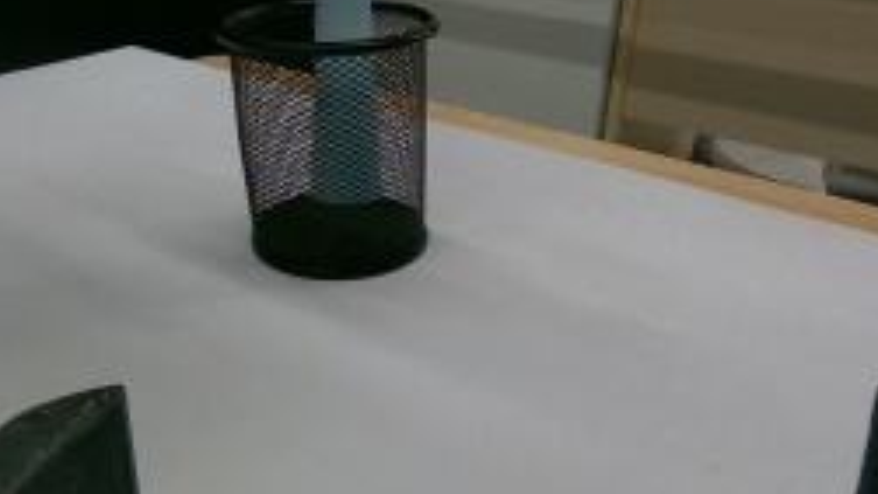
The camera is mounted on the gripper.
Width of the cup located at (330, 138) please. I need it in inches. About 3.0 inches, judging by the image.
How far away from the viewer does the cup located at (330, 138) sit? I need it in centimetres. I'd estimate 29.9 centimetres.
